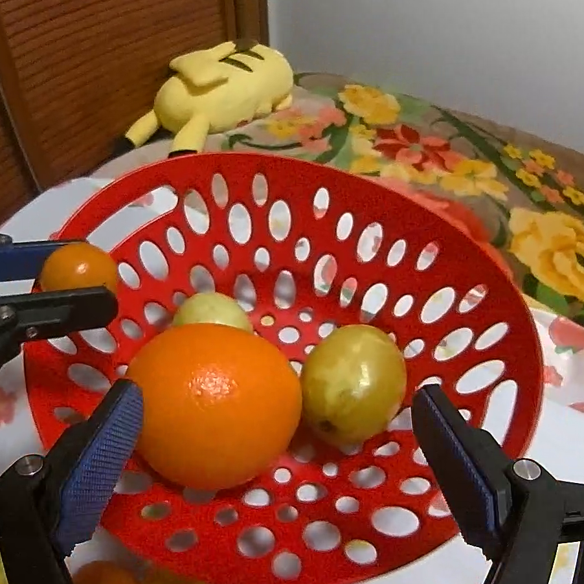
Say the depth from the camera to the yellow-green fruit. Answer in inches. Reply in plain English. The range from the camera to the yellow-green fruit is 7.1 inches.
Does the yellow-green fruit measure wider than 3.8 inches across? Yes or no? No.
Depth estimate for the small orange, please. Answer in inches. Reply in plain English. In this image, the depth of the small orange is roughly 6.0 inches.
